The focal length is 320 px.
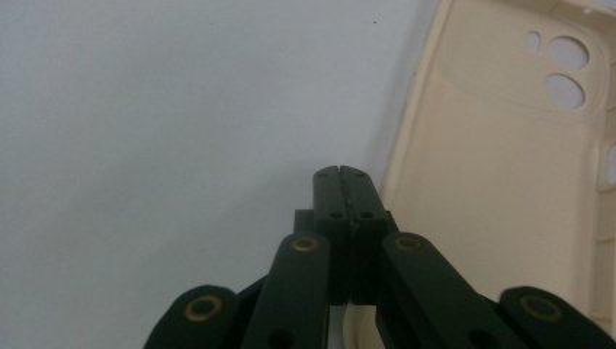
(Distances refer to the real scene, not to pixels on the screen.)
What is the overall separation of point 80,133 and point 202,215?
5.7cm

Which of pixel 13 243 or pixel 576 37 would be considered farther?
pixel 576 37

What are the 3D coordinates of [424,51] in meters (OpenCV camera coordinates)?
(0.052, -0.055, 0.139)

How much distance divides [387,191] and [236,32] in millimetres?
93

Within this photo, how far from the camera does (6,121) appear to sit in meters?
0.116

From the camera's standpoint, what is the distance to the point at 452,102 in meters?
0.132

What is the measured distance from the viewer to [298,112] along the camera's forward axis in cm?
12.6

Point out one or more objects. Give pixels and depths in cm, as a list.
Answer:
- case (500,167): 12.4 cm

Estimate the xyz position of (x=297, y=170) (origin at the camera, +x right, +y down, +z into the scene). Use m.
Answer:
(-0.004, -0.002, 0.119)

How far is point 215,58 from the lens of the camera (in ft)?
0.428

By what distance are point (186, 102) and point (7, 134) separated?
0.211ft

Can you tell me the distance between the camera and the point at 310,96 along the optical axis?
12.9cm

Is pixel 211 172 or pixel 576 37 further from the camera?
pixel 576 37

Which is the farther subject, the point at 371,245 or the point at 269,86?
the point at 269,86

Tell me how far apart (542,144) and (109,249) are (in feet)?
0.558

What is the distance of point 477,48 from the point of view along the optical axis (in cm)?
14.1

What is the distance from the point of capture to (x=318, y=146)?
123 millimetres

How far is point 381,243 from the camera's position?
0.073m
